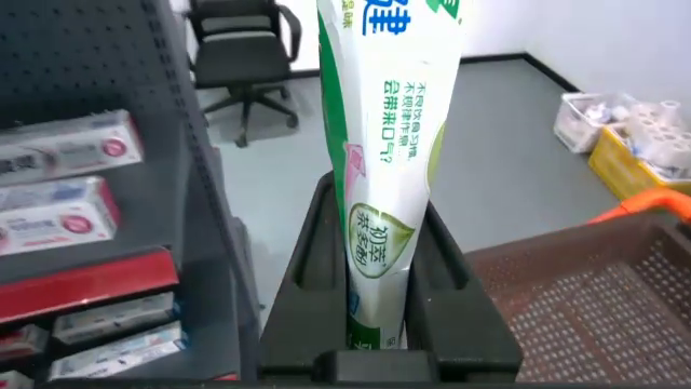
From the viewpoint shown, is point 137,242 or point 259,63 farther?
point 259,63

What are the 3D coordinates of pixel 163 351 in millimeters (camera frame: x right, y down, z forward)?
(-389, 341, 754)

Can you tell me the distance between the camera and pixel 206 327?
819 mm

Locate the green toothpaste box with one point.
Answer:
(387, 119)

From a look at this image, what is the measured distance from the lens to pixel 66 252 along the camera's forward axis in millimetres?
402

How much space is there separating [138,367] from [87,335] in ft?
0.461

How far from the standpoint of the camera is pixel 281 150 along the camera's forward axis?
239.8 cm

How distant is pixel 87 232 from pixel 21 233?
6.2 cm

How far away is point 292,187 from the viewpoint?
217.8 centimetres

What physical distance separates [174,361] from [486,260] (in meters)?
0.689

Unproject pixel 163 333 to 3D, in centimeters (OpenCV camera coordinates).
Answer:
(-38.3, 29.7, 74.3)

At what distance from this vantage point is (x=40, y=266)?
38.9 cm

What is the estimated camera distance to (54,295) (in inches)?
15.40

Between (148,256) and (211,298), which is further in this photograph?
(211,298)

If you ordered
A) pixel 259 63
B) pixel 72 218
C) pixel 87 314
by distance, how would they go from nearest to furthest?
pixel 72 218 < pixel 87 314 < pixel 259 63

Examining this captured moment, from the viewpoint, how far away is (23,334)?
733 mm

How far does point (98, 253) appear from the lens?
1.319 ft

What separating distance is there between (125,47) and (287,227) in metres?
1.520
